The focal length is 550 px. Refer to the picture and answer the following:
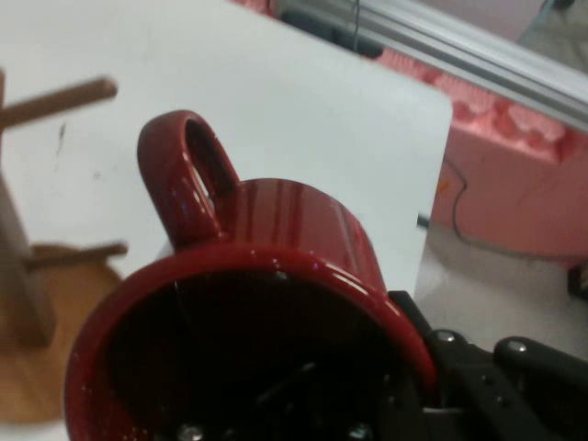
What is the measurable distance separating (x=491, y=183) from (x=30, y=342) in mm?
970

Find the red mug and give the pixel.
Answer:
(276, 302)

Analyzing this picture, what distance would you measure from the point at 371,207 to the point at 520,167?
2.092 feet

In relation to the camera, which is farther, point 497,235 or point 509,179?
point 497,235

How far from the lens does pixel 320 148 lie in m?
0.617

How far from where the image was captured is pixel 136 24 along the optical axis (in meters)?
0.642

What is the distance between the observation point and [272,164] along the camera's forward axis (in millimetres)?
590

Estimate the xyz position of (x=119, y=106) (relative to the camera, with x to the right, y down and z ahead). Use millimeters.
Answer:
(-181, -118, 579)

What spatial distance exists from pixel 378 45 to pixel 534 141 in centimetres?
38.6

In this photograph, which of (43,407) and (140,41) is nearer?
(43,407)

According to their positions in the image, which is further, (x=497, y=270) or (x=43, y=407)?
(x=497, y=270)

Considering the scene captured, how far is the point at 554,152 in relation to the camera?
1.086 meters

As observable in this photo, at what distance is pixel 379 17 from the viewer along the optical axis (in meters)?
0.873

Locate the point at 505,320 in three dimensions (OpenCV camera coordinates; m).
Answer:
(0.478, 0.228, 1.269)

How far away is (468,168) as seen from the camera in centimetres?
114.2

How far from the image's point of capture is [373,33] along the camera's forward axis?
897 millimetres

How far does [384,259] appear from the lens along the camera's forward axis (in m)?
0.562

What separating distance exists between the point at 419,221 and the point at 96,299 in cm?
33.4
